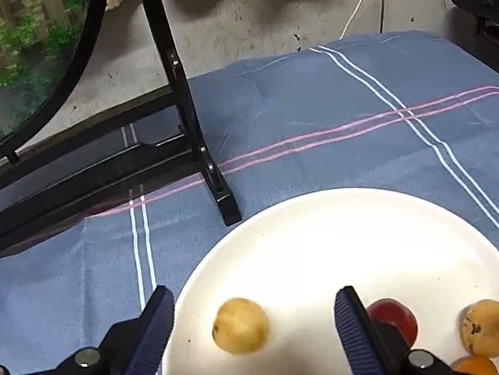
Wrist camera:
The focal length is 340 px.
Q: If someone at the camera is told to take the leftmost of the two, which do they pick, the brown fruit at <241, 321> or the dark red fruit at <390, 311>?
A: The brown fruit
Q: If only the right half of the picture were blacked out, would the white plate at <387, 243> be mostly blacked out too?
A: Yes
Q: If this photo were flipped top-to-bottom, which side of the brown fruit at <241, 321> would the dark red fruit at <390, 311> be on: right or left?
A: Right
